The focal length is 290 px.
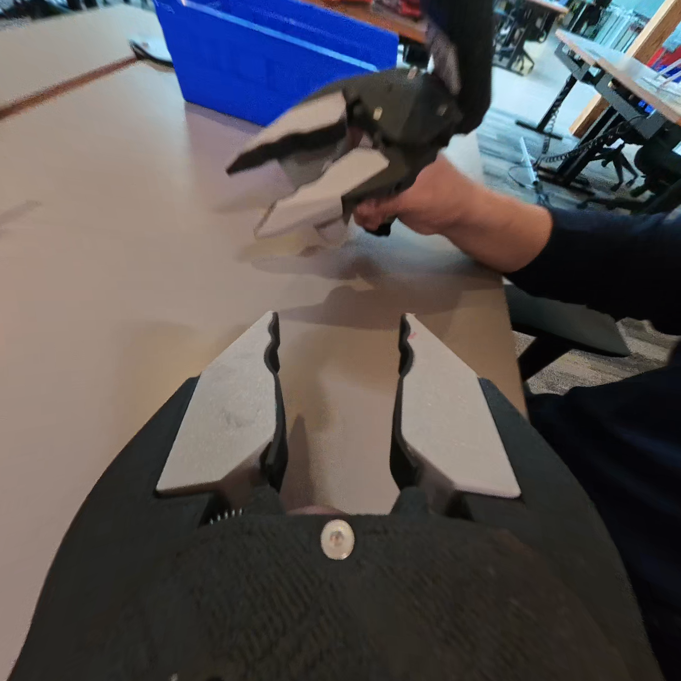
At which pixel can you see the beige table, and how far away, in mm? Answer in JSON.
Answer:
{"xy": [110, 258], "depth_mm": 241}

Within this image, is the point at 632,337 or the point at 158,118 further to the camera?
the point at 632,337

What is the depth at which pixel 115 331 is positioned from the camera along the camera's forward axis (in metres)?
0.208

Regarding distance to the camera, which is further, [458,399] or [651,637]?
[651,637]

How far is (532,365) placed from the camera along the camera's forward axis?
1.626 feet

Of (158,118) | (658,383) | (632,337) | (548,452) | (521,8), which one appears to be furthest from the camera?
(521,8)

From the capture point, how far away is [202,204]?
301 mm

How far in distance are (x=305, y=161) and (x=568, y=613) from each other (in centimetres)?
27.7

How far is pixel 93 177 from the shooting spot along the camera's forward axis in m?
0.289

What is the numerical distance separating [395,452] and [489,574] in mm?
31

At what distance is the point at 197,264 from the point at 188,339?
0.079 m

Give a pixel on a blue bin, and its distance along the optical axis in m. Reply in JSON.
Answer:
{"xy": [265, 62], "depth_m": 0.348}

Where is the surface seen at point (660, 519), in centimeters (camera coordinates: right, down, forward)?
(22.4, 12.5, 20.0)

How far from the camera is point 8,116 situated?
31.4cm

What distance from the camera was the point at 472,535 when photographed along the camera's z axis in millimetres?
50

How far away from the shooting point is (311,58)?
1.097 ft

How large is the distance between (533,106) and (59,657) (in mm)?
5242

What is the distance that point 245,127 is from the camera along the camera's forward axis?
407 mm

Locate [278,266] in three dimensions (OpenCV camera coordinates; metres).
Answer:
(-0.060, -0.072, 0.276)
